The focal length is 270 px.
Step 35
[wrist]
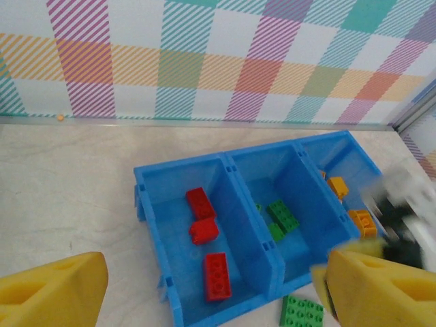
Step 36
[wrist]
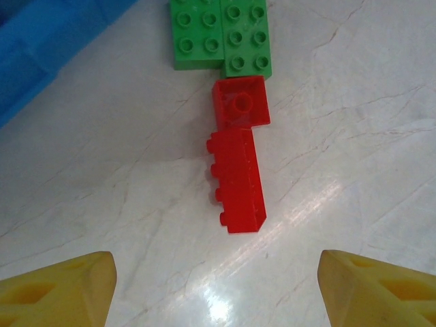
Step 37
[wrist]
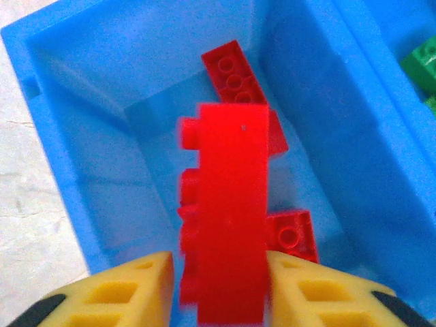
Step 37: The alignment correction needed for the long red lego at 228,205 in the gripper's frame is 0.3cm to the right and 2.8cm up.
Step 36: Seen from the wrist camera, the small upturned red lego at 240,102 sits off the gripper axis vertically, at 3.2cm up.
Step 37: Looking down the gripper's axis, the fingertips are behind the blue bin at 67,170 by 4.2cm.
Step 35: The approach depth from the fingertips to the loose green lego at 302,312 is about 20.9cm.
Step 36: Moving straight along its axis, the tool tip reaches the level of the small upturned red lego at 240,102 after 10.6cm.
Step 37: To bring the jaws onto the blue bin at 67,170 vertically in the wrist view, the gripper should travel 1.6cm up.
